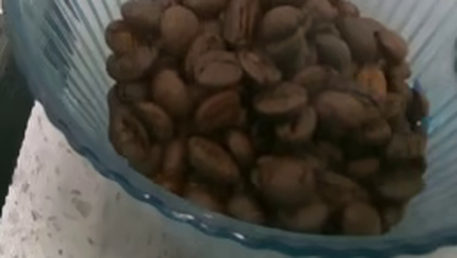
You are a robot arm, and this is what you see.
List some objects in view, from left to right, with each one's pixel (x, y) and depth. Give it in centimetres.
1. brown coffee bean: [119, 36]; 12.2 cm
2. brown coffee bean: [133, 66]; 11.9 cm
3. brown coffee bean: [168, 89]; 11.6 cm
4. brown coffee bean: [212, 161]; 11.3 cm
5. brown coffee bean: [217, 112]; 11.3 cm
6. brown coffee bean: [217, 68]; 11.4 cm
7. brown coffee bean: [254, 66]; 11.5 cm
8. brown coffee bean: [281, 99]; 11.3 cm
9. brown coffee bean: [281, 22]; 11.6 cm
10. brown coffee bean: [337, 189]; 11.2 cm

